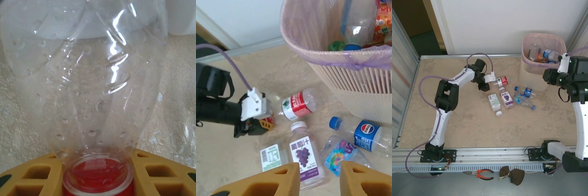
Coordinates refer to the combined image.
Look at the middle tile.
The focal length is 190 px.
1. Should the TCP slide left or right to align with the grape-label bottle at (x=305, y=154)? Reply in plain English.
The grape-label bottle at (x=305, y=154) is positioned to the gripper's left.
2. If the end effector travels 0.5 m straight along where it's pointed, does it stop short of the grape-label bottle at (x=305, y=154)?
No.
